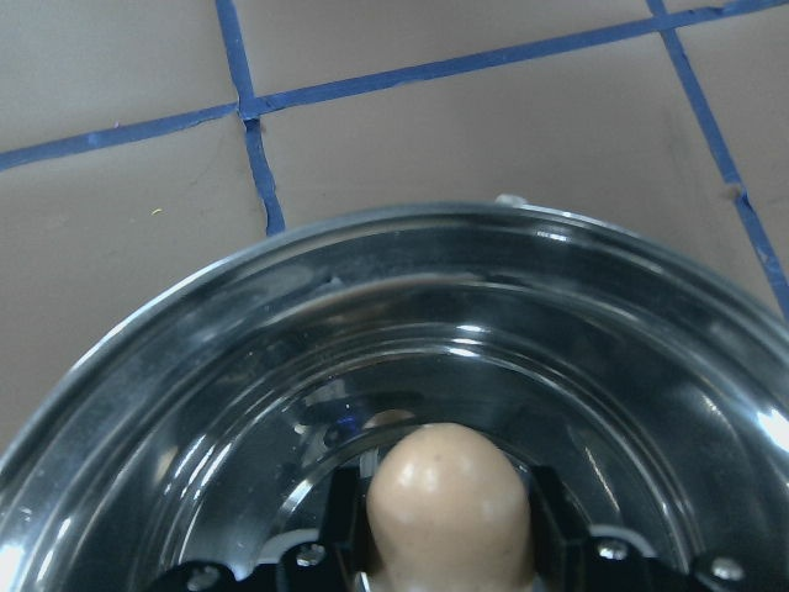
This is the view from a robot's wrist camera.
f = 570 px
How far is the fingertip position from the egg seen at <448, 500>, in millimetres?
~29 millimetres

